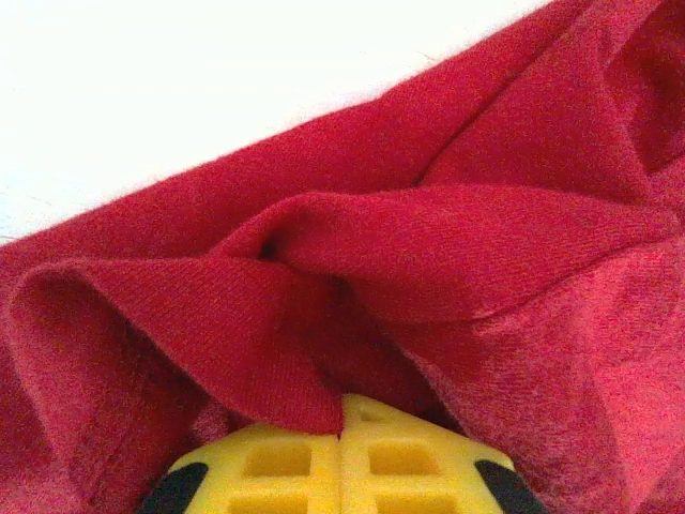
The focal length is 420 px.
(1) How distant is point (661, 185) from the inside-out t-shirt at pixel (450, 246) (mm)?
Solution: About 90 millimeters.
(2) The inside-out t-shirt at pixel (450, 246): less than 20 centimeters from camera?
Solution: Yes.
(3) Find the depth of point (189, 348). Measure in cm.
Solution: About 6.1 centimeters.
